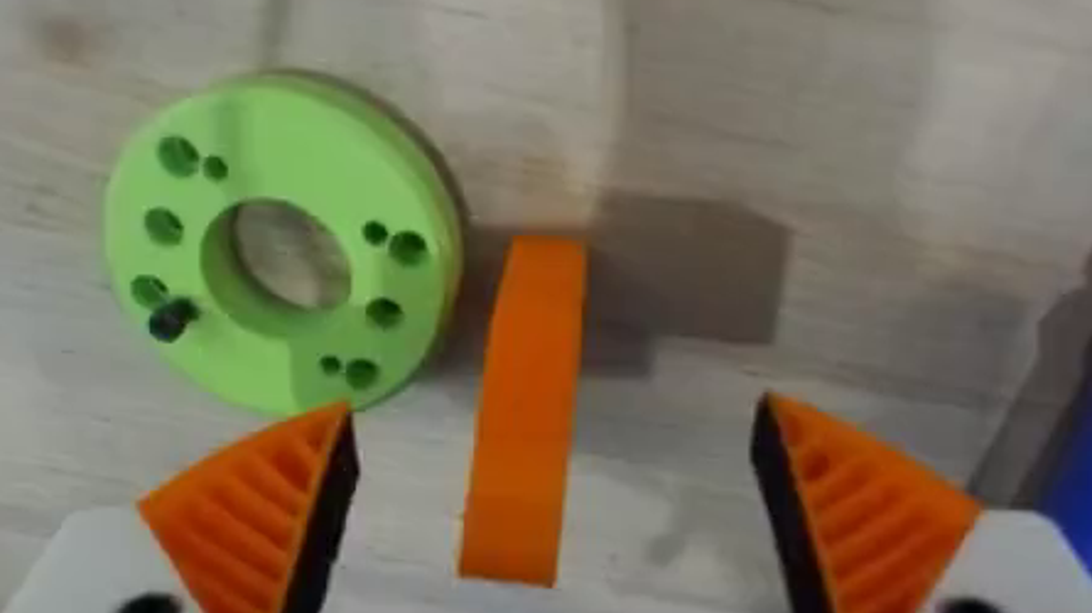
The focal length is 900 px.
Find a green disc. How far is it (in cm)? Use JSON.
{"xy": [280, 136], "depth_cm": 20.6}
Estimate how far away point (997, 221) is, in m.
0.223
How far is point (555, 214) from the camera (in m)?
0.231
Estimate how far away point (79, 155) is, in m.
0.233
